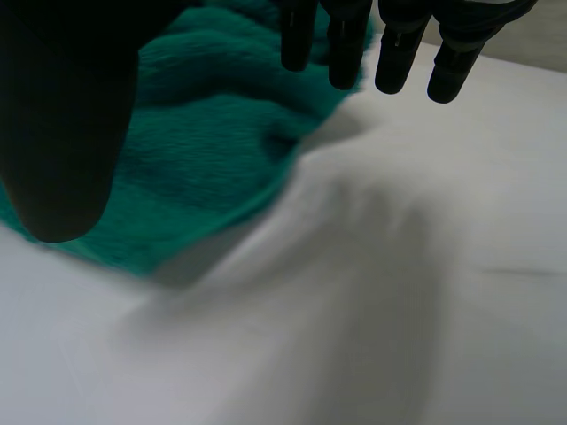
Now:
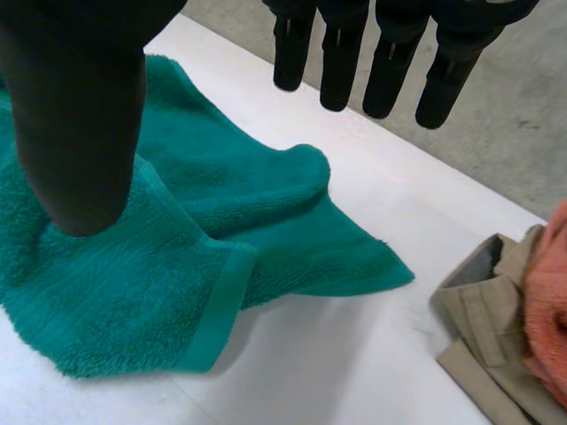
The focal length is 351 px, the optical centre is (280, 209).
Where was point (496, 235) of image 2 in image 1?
out of view
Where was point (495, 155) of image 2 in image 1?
out of view
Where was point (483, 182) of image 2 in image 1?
out of view
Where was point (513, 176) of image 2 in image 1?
out of view
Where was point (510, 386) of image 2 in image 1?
out of view
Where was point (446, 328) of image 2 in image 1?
out of view
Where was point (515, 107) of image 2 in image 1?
out of view
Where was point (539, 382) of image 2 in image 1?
out of view
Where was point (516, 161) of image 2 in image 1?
out of view
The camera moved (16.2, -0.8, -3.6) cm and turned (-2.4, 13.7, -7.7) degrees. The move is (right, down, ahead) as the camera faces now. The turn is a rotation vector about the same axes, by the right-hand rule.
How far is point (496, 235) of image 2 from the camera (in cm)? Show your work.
Match in image 1: out of view, so can't triangulate
Depth by eye ≈ 36.5 cm
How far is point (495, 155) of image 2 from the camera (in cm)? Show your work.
Match in image 1: out of view, so can't triangulate
Depth by eye ≈ 54.3 cm
